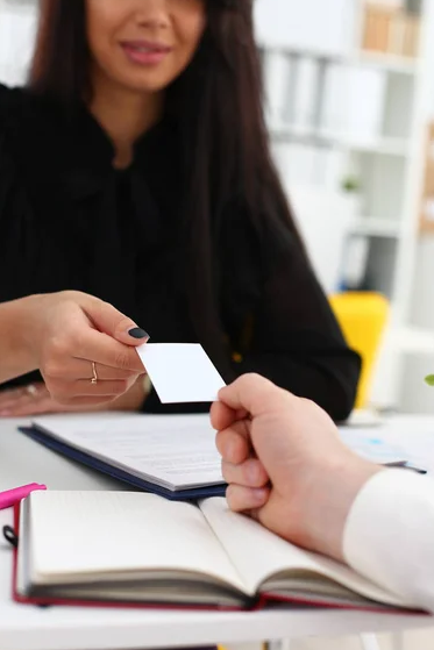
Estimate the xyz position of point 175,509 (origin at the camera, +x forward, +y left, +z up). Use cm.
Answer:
(66, 3, -14)

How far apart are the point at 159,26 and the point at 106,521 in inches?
37.0

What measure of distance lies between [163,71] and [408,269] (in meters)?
3.33

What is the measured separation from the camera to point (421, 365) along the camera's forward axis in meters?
4.53

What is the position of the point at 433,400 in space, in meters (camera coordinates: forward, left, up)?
(4.24, -1.05, -0.37)

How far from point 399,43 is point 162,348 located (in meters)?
3.99

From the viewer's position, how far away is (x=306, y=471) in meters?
0.58

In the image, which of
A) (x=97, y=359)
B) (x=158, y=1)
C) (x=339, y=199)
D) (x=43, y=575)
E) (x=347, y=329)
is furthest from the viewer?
(x=339, y=199)

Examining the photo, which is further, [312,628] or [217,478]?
[217,478]

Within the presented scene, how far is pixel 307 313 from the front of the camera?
137 centimetres

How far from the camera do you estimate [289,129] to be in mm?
4017

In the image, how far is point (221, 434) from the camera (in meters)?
0.65

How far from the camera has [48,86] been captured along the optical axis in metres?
1.43

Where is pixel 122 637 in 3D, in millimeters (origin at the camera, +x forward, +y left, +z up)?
(469, 51, -168)

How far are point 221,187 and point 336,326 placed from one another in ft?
1.00

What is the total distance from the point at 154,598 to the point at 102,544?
2.4 inches

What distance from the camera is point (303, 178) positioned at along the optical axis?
4105 millimetres

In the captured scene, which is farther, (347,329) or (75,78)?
(347,329)

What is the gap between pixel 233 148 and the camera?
1477 mm

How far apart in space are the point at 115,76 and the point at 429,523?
3.52 feet

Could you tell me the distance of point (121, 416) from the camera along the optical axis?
45.2 inches

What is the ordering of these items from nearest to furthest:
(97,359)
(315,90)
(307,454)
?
(307,454) < (97,359) < (315,90)

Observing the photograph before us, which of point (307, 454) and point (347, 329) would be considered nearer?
point (307, 454)
